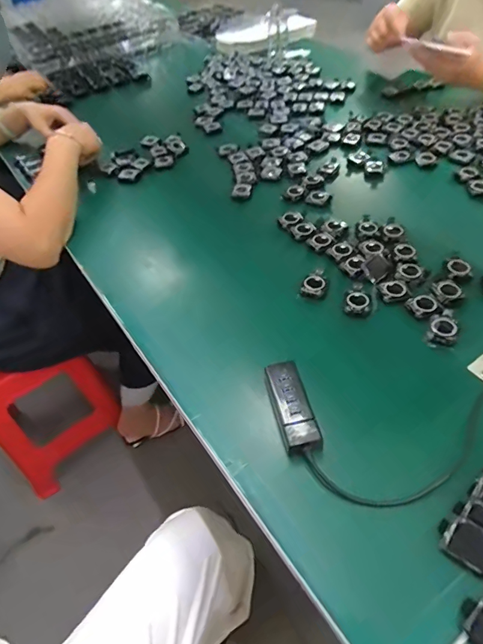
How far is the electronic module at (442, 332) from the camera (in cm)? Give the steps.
Endpoints: (427, 331), (459, 331)
True size ≈ 4.0 cm
Size in the image = 459 − 427 = 32 px
Focal length ≈ 420 px
Distance from the camera = focal length × true size / size in the image = 420 × 4.0 / 32 = 52.5 cm
